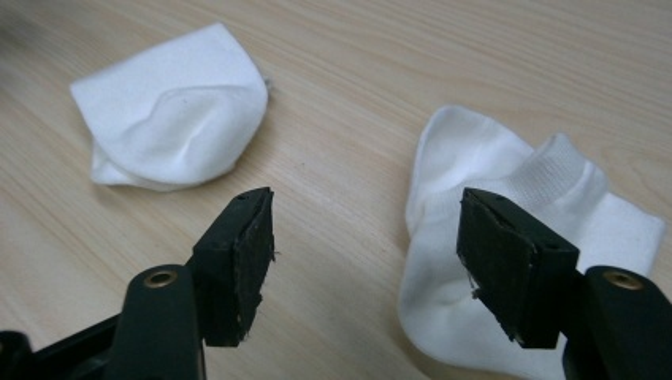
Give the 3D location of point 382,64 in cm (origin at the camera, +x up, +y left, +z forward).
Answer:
(7.4, -2.8, 20.3)

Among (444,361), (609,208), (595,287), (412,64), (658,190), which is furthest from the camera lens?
(412,64)

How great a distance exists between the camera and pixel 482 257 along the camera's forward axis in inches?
3.29

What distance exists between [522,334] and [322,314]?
7.4 cm

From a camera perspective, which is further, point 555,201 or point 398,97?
point 398,97

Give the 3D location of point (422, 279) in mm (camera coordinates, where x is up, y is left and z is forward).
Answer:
(-31, -30, 117)

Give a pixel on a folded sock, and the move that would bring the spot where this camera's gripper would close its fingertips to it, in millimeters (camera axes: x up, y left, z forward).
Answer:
(179, 111), offset (40, 75, 34)

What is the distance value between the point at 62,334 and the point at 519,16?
11.84 inches

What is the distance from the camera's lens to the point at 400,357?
12.1 centimetres

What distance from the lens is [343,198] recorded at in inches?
6.09

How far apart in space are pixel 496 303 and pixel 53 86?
0.773ft

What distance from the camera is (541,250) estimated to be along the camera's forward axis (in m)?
0.065

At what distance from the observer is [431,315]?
0.391 ft

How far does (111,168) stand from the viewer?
148mm

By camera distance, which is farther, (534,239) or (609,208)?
(609,208)

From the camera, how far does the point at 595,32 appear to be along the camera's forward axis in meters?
0.225

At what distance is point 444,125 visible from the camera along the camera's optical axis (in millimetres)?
147

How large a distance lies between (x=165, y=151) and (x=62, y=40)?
0.136 m
